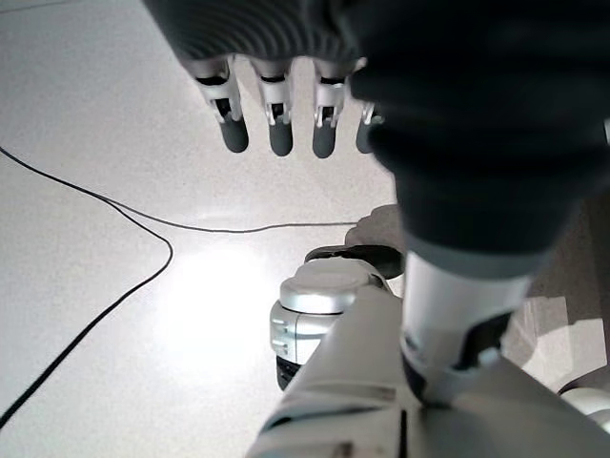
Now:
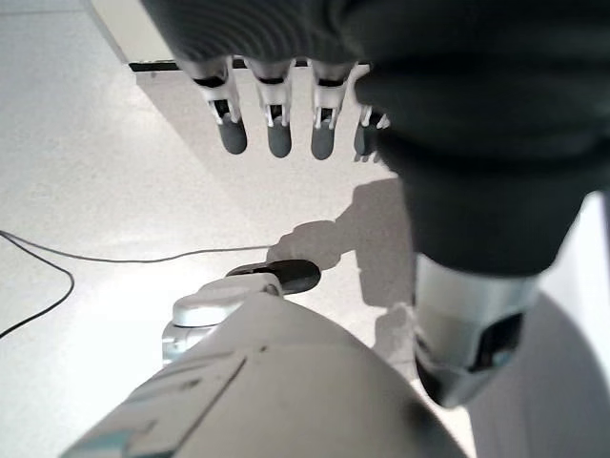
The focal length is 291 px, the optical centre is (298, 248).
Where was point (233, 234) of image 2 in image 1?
[314, 213]
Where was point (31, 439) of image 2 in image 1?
[137, 385]
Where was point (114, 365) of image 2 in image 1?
[206, 330]
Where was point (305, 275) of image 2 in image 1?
[390, 261]
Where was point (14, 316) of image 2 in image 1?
[127, 282]
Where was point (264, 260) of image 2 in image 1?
[344, 241]
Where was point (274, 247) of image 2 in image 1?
[354, 230]
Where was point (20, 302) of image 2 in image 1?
[129, 267]
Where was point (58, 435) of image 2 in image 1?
[159, 385]
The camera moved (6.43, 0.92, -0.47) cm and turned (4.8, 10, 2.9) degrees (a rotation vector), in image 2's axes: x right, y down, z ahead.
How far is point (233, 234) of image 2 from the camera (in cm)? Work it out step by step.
In image 1: (314, 213)
Lens distortion: small
With the camera's turn undone = (314, 213) rotated by (-4.8, -10, -2.9) degrees = (262, 238)
Disparity in x = 262 - 233 = 29 px
Pixels from centre = 262 - 298 = -36 px
Depth = (focal length · move right - pixels from centre · move ahead) / disparity = (291 · 6.43 - (-36) · (-0.47)) / 29 = (1871.13 - 16.92) / 29 = 1854.21 / 29 = 63.9 cm
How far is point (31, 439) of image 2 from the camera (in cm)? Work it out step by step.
In image 1: (137, 385)
Lens distortion: small
With the camera's turn undone = (137, 385) rotated by (-4.8, -10, -2.9) degrees = (62, 447)
Disparity in x = 62 - 31 = 31 px
Pixels from centre = 62 - 298 = -236 px
Depth = (focal length · move right - pixels from centre · move ahead) / disparity = (291 · 6.43 - (-236) · (-0.47)) / 31 = (1871.13 - 110.92) / 31 = 1760.21 / 31 = 56.8 cm
